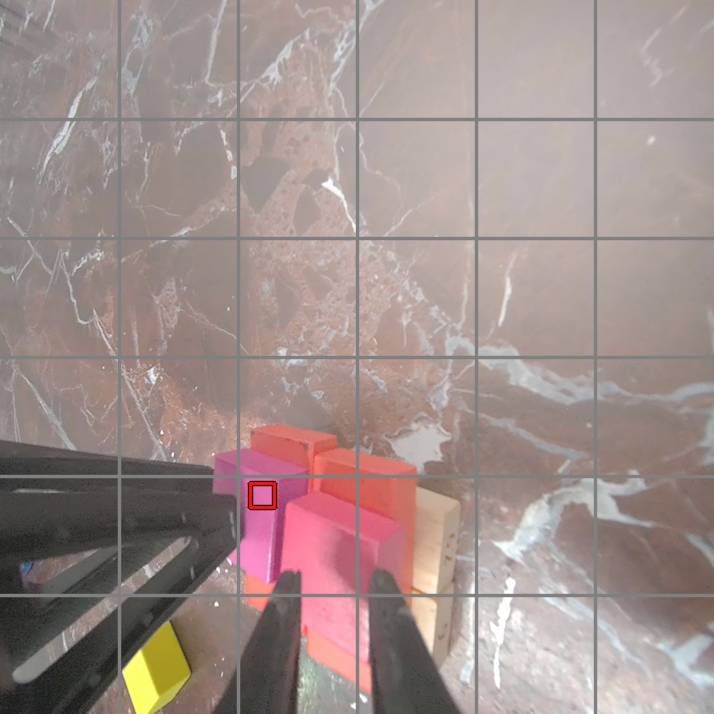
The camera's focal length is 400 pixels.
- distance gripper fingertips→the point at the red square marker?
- about 3.5cm
